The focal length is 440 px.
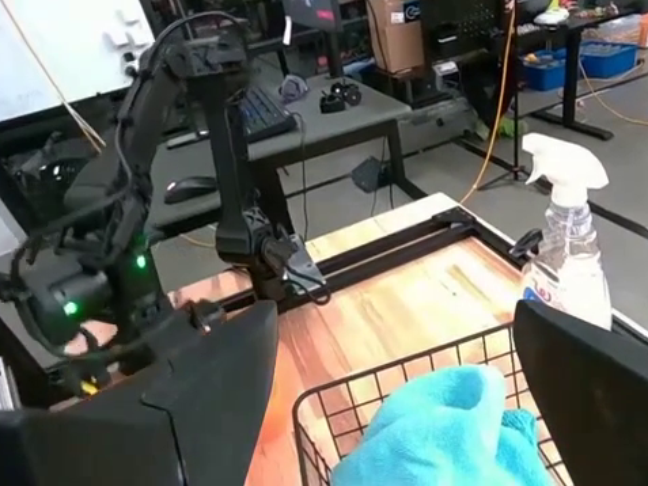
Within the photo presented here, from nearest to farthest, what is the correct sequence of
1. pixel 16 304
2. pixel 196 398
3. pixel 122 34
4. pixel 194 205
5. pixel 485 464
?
1. pixel 196 398
2. pixel 485 464
3. pixel 16 304
4. pixel 194 205
5. pixel 122 34

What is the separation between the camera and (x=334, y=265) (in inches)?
31.40

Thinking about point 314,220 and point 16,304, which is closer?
point 16,304

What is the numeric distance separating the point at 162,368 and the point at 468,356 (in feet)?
1.814

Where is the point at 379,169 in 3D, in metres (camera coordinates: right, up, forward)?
(0.392, 0.513, 3.044)

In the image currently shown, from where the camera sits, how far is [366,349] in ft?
2.040

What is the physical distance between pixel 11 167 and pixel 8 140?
19.1 centimetres

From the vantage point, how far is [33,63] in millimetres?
3018

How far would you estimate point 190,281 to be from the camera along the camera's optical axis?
2486 mm

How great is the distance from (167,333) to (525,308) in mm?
450

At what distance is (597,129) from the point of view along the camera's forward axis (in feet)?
9.810

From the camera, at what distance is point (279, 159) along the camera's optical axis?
3.330ft

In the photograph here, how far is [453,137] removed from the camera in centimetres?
344.1

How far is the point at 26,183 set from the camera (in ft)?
10.841

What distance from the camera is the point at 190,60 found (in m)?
0.533

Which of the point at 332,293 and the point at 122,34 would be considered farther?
the point at 122,34

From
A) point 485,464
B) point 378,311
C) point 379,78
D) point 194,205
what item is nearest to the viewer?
point 485,464

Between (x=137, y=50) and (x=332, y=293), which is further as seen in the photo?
(x=137, y=50)

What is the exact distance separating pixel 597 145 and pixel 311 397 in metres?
3.077

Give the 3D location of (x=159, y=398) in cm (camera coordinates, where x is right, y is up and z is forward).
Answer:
(-2.3, -2.2, 6.3)

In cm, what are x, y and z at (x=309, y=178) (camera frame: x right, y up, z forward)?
(-10.3, 47.9, 330.4)

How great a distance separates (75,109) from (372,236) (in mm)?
3103

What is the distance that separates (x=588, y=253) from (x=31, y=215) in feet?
12.542
